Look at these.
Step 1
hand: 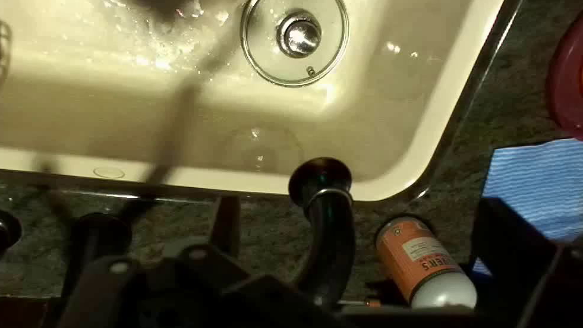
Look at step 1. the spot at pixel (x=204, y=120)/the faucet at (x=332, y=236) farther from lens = spot at pixel (x=204, y=120)
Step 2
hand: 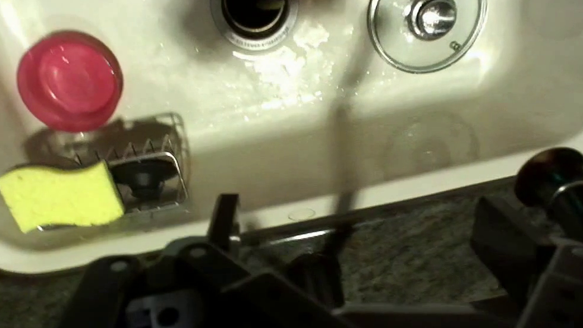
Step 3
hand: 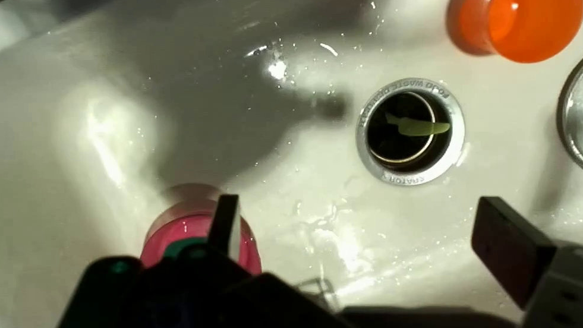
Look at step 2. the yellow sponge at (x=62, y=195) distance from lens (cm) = 46.1
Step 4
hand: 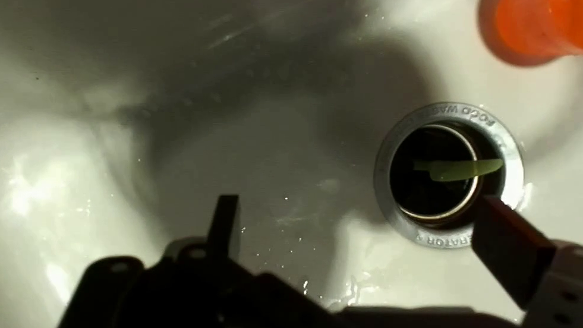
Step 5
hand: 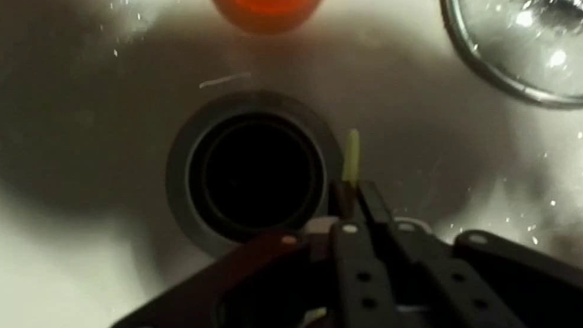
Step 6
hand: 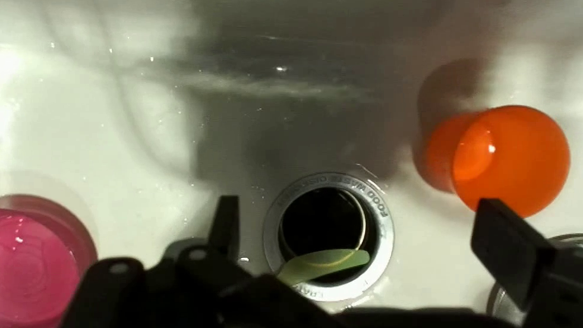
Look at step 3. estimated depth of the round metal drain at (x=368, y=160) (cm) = 46.5
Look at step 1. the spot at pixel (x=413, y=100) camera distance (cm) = 56.5
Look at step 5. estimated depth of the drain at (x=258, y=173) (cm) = 27.7
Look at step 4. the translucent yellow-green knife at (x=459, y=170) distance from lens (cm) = 34.3
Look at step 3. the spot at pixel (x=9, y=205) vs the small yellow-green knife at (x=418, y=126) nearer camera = spot at pixel (x=9, y=205)
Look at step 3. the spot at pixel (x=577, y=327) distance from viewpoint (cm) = 8.5
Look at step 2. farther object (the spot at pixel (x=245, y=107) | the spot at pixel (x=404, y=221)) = spot at pixel (x=245, y=107)
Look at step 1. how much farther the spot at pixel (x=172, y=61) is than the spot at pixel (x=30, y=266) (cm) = 14.4
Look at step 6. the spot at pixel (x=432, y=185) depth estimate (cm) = 37.6
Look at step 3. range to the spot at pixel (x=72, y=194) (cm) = 41.4
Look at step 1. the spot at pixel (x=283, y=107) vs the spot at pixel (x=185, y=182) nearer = spot at pixel (x=185, y=182)
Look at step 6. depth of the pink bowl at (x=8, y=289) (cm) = 34.3
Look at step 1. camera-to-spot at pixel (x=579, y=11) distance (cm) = 51.0
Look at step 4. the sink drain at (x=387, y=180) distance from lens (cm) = 34.1
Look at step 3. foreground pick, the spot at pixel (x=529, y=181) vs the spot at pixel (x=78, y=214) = spot at pixel (x=78, y=214)
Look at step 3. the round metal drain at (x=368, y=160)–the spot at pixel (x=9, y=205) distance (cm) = 33.4
